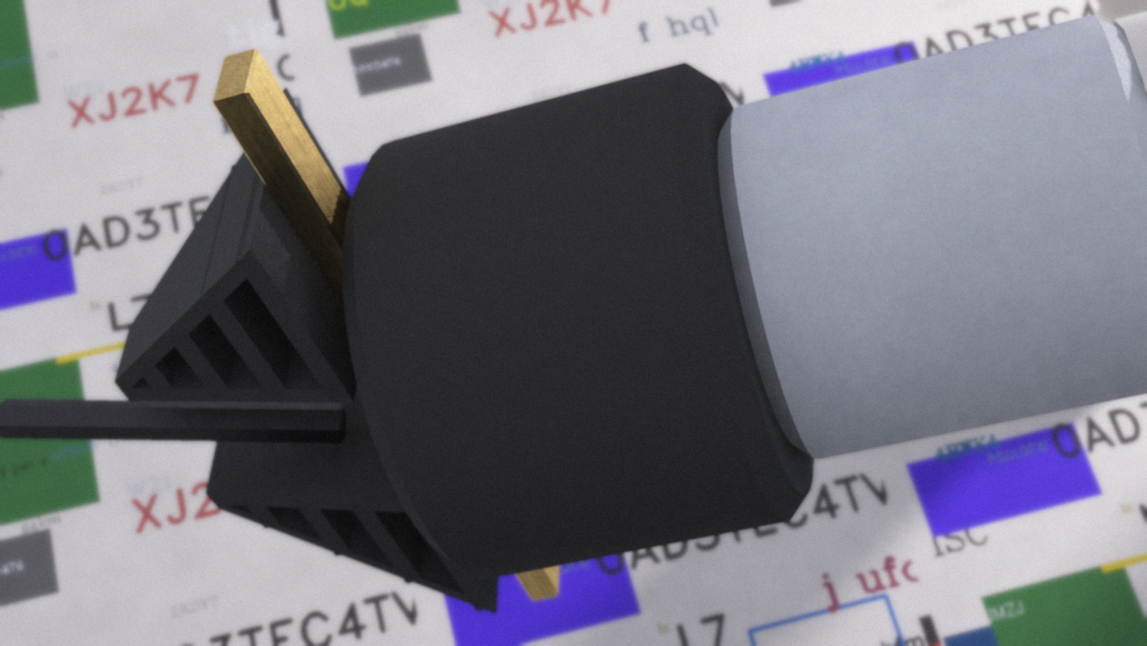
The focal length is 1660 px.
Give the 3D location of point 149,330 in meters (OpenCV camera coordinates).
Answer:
(-0.071, 0.001, 0.277)

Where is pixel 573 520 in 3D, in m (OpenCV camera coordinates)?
(0.000, 0.031, 0.257)

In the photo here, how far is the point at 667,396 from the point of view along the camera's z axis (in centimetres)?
24.1

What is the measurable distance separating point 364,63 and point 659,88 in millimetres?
546

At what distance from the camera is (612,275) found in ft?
0.789

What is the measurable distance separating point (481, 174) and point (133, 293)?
0.510 metres

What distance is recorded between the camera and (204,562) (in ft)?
2.233

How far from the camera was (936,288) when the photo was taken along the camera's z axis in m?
0.238

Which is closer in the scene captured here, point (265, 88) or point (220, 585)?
point (265, 88)

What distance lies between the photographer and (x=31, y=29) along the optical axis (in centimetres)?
79.0

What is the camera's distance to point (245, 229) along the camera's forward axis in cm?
24.9

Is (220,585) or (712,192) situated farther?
(220,585)

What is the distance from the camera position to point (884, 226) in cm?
23.9

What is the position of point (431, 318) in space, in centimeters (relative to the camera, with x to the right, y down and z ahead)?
(-2.1, -0.1, 24.8)

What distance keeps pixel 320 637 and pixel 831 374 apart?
461 millimetres

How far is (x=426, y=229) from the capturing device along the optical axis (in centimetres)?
25.2

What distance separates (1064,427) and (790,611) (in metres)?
0.146

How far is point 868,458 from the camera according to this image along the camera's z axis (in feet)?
2.304

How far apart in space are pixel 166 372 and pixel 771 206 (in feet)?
0.350

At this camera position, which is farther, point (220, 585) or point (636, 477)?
point (220, 585)

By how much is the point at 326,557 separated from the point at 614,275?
0.466 metres
